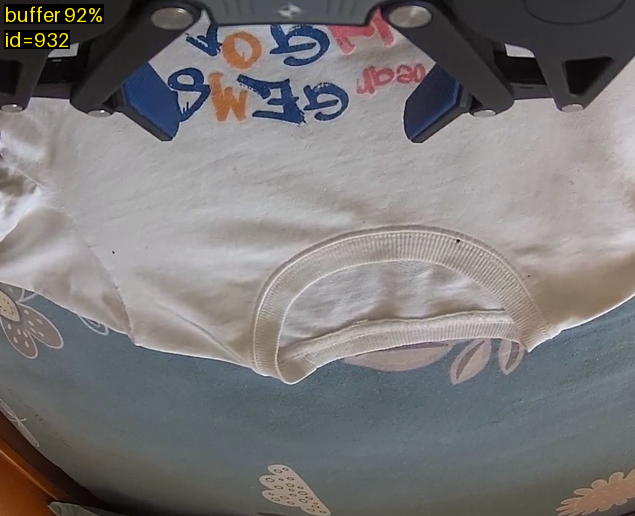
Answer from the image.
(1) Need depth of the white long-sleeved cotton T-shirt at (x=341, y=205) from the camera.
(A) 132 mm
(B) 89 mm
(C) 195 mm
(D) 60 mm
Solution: C
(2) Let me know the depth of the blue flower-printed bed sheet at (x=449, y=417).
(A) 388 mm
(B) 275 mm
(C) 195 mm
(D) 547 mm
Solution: B
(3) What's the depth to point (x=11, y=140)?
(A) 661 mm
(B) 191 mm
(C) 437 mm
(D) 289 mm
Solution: B
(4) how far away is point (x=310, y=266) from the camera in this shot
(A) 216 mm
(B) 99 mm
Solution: A
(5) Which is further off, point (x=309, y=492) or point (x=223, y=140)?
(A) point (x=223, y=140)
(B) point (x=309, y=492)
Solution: B
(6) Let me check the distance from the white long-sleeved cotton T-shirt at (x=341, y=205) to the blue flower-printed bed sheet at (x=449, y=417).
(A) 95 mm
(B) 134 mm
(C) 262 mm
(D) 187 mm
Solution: D
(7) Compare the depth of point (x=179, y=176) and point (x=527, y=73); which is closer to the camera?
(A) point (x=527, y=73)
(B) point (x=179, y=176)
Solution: A
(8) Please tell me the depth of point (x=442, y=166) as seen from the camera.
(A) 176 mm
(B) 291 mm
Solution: A
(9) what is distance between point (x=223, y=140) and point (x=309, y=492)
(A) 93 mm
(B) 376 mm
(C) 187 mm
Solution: B
